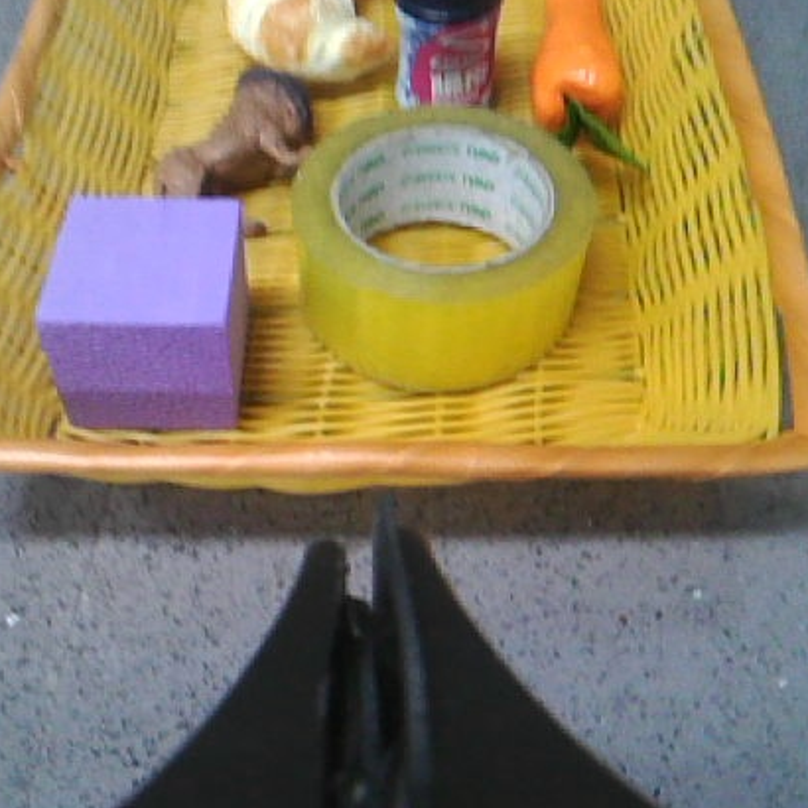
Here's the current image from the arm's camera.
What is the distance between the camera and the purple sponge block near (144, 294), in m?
0.309

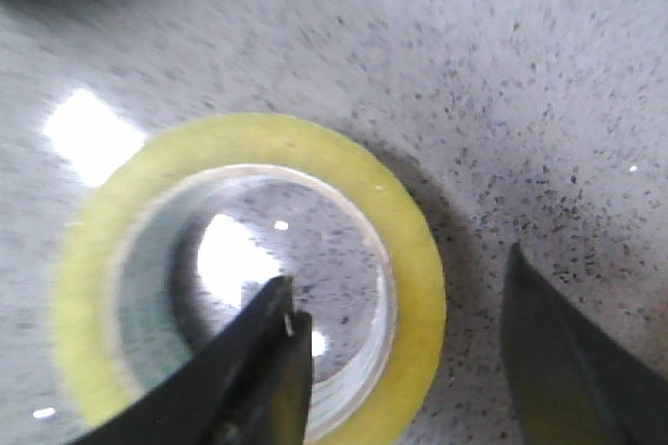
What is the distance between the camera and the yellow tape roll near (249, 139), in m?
0.174

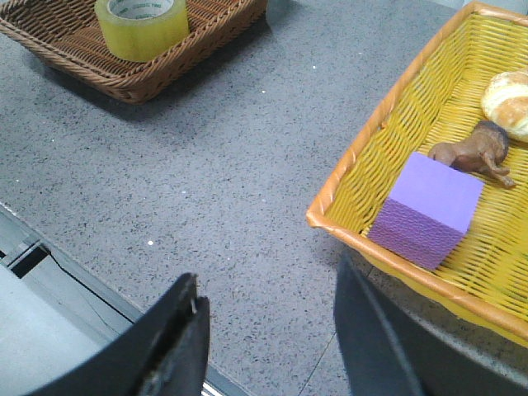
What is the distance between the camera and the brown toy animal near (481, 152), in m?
0.392

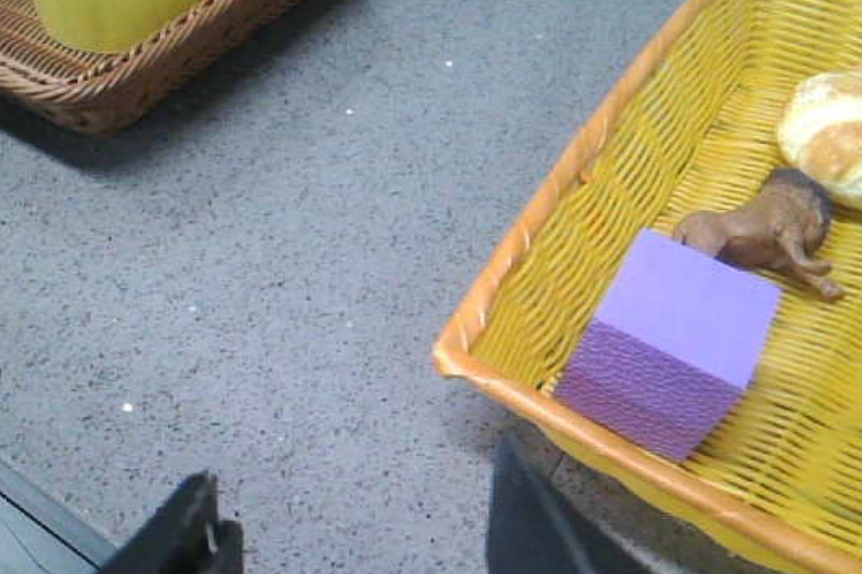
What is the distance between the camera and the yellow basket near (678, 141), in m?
0.448

